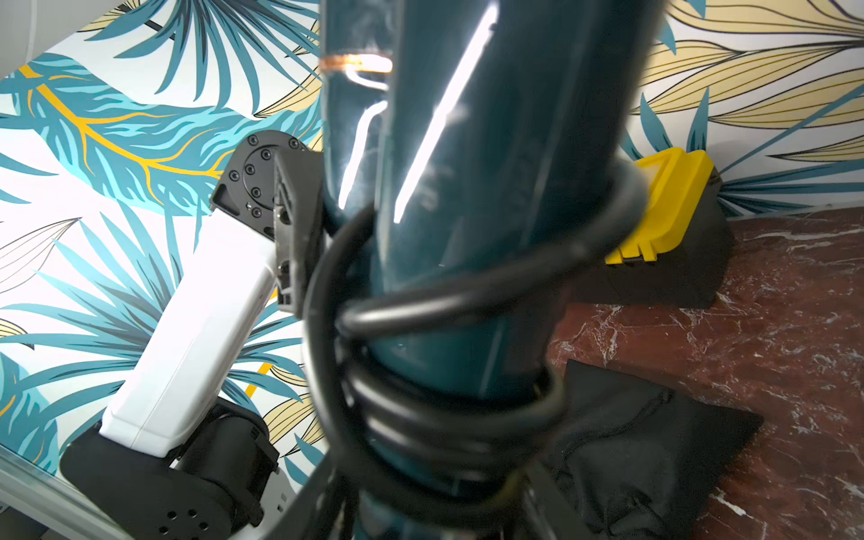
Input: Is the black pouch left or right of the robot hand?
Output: right
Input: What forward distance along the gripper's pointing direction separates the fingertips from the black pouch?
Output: 14.2 centimetres
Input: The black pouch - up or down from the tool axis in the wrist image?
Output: down
